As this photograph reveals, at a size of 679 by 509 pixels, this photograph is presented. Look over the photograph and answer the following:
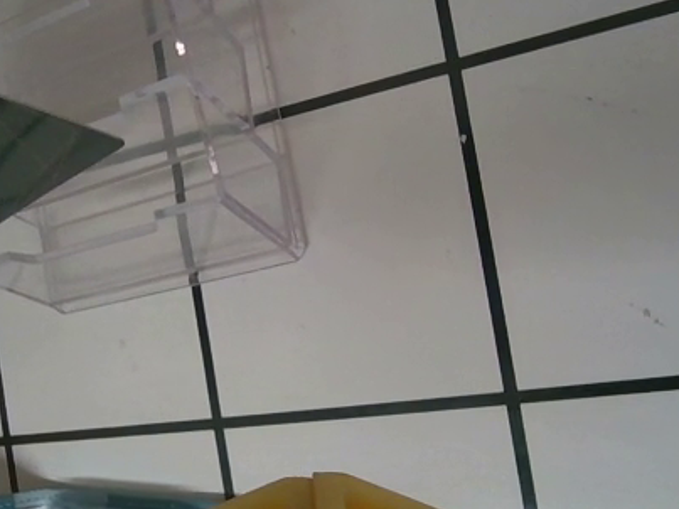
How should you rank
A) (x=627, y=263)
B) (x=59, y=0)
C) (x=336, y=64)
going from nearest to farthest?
1. (x=627, y=263)
2. (x=336, y=64)
3. (x=59, y=0)

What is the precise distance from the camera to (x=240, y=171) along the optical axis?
0.737ft

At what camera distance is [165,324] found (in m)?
0.24

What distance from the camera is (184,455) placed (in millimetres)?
234

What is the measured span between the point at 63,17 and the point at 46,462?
0.17m

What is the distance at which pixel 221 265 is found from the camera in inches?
8.94

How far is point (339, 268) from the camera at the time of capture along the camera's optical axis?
0.21 m

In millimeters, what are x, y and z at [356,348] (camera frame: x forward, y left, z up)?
(213, -5, -30)

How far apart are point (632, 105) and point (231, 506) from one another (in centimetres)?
15.9

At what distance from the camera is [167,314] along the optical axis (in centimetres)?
23.6

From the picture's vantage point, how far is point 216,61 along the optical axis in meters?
0.23

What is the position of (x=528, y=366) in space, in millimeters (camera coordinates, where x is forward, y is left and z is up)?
(196, -55, -33)

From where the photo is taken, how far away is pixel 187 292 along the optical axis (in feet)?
0.77

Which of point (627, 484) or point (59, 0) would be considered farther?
point (59, 0)

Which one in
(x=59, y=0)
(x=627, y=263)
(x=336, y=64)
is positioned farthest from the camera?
(x=59, y=0)

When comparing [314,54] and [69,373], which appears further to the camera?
[69,373]

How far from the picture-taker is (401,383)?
0.21 m

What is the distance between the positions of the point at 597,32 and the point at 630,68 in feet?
0.04

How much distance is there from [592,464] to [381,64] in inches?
5.25

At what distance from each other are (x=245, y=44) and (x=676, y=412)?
0.17 m

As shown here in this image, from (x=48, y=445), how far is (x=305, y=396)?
0.11m

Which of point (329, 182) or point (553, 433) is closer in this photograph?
point (553, 433)

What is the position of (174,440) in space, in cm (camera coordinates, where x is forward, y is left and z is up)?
(23.5, 6.0, -6.7)
